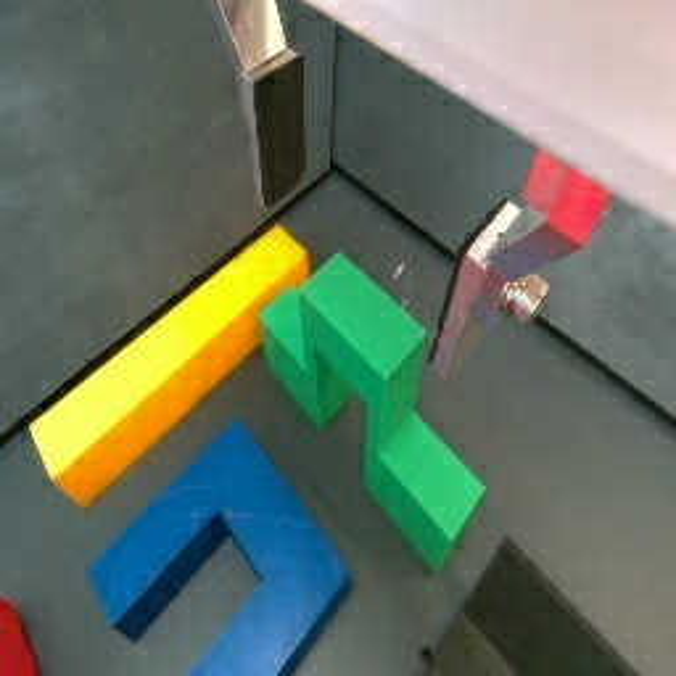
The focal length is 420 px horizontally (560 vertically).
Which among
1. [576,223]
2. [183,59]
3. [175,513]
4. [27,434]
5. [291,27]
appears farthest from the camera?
[291,27]

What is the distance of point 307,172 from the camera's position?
402 millimetres

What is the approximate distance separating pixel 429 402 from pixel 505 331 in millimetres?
82

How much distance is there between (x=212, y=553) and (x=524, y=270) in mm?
218

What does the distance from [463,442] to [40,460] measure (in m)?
0.289

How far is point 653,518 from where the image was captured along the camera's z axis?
0.251m

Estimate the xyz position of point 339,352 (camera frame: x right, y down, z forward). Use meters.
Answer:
(0.005, 0.004, 0.209)

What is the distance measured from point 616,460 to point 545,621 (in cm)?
11.6

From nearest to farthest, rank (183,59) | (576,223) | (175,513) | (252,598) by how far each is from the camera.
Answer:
1. (576,223)
2. (252,598)
3. (175,513)
4. (183,59)

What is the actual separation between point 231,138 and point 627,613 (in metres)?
0.377

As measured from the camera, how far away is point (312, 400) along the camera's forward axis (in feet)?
0.884

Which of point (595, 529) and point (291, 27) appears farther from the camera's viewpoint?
point (291, 27)

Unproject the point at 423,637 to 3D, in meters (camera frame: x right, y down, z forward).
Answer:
(0.051, 0.122, 0.225)

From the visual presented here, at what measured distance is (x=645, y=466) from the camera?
0.875 ft

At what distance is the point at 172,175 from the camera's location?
1.107 feet

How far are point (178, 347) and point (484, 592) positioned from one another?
0.216 m

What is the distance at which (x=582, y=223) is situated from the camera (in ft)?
0.283

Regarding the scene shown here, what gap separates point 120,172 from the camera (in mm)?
317

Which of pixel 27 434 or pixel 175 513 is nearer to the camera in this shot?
pixel 175 513

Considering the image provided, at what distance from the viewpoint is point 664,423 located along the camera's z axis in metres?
0.280

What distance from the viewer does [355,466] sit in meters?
0.273

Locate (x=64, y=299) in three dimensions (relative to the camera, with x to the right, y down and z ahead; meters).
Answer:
(-0.194, -0.023, 0.300)
